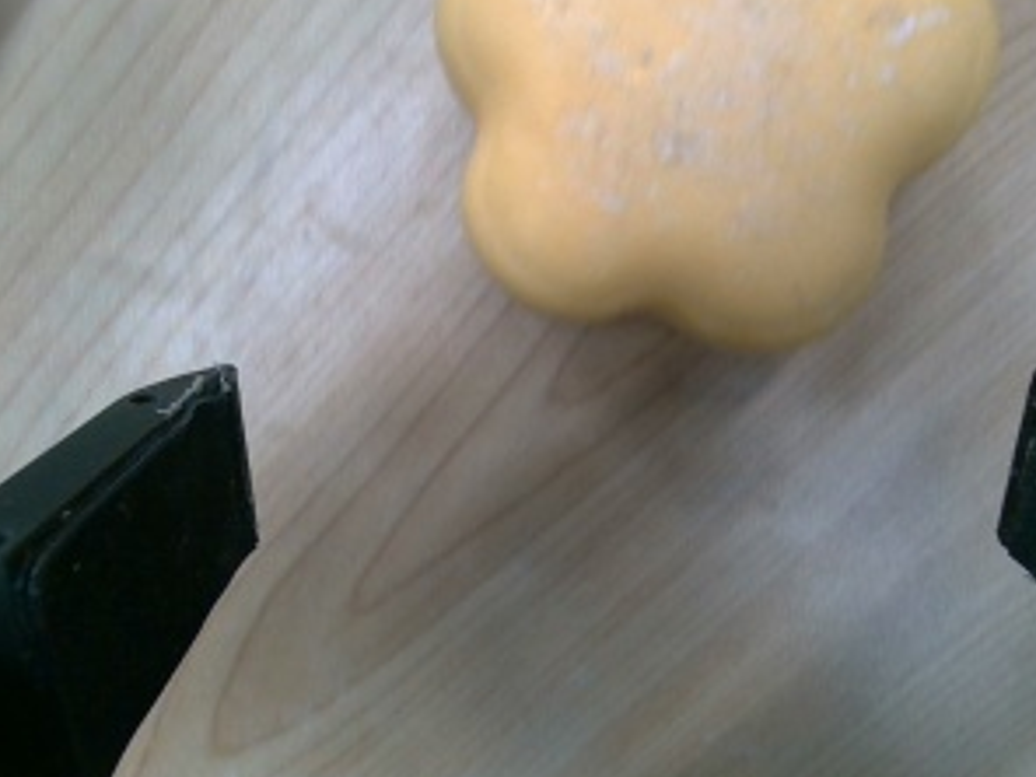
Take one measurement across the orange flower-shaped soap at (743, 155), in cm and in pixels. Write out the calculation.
Actual size: about 5.5 cm
Opposite edges: (470, 155), (939, 155)
Apparent size = 939 - 470 = 469 px
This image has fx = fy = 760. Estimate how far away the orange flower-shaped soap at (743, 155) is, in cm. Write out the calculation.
Depth = focal length * actual size / apparent size = 760 * 5.5 / 469 = 8.9 cm
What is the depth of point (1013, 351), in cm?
11.8
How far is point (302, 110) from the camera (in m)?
0.12
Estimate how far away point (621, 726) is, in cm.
13.2
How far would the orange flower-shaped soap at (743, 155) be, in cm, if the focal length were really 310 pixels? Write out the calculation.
Depth = focal length * actual size / apparent size = 310 * 5.5 / 469 = 3.6 cm
